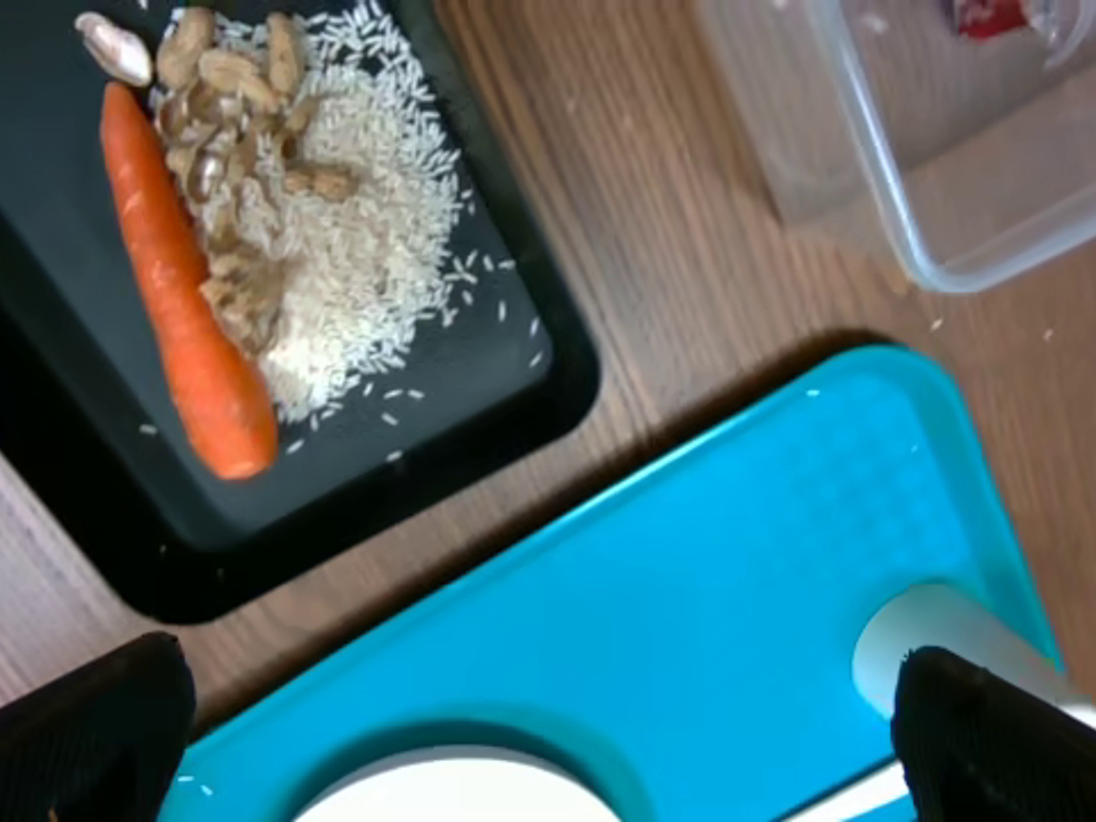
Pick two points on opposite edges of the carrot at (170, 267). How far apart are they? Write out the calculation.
Actual span ≈ 13.2 cm
Endpoints: (105, 94), (250, 476)
Span in the image = √((250 - 105)² + (476 - 94)²) = 409 px
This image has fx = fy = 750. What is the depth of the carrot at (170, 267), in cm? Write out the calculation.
Depth = focal length · actual span / span in the image = 750 · 13.2 / 409 = 24.2 cm
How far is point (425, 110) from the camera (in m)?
0.261
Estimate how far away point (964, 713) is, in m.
0.081
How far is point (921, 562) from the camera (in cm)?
35.9
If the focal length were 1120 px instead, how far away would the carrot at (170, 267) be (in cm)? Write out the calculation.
Depth = focal length · actual span / span in the image = 1120 · 13.2 / 409 = 36.1 cm
